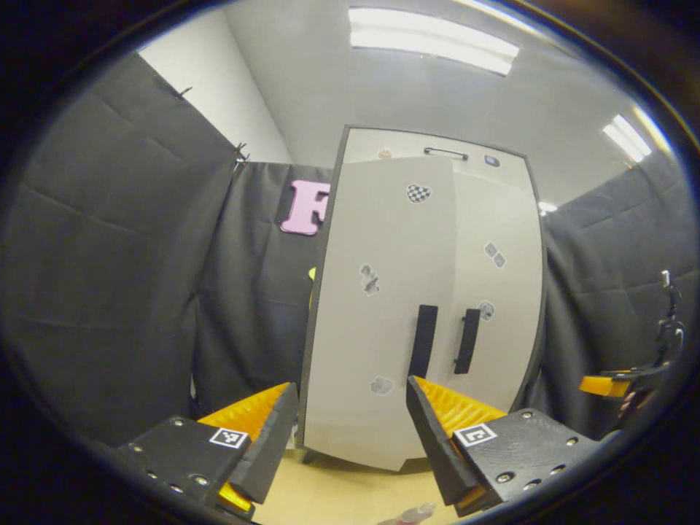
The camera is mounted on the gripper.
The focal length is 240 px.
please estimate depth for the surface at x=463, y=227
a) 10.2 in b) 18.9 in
b

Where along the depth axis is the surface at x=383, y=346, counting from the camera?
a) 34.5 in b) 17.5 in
b

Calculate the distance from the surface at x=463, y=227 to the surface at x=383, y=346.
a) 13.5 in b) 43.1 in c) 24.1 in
a

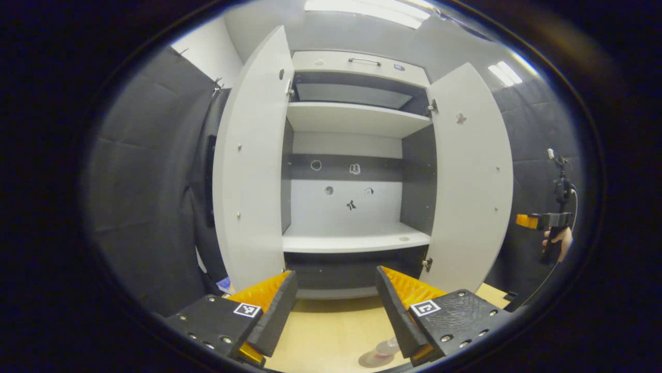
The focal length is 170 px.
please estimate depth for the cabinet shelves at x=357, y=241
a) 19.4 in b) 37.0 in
a

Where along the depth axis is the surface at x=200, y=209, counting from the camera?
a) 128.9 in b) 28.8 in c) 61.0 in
b

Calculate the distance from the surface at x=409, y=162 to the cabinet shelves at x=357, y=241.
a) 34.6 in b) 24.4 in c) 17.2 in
c

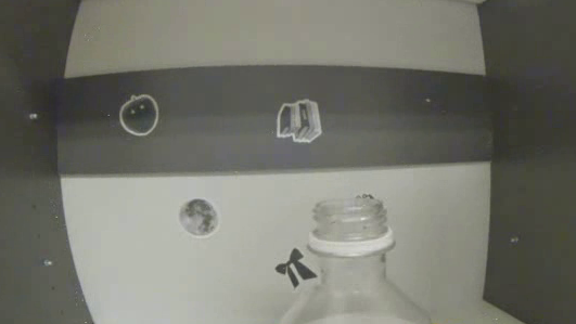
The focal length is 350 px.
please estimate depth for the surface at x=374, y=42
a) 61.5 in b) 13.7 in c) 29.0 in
b

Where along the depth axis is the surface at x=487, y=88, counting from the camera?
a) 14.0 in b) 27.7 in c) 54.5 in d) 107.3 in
a

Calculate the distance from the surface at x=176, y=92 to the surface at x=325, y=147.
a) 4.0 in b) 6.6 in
b

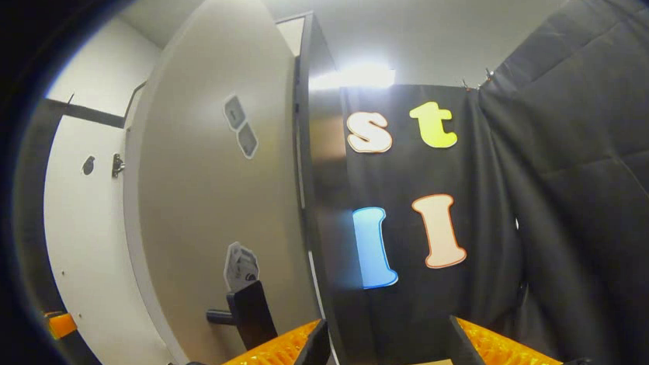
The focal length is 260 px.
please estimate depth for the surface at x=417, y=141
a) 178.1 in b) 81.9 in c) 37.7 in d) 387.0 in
c

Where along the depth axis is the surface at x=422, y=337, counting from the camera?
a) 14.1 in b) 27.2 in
b

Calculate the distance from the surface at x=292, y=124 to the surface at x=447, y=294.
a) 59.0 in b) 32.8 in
b

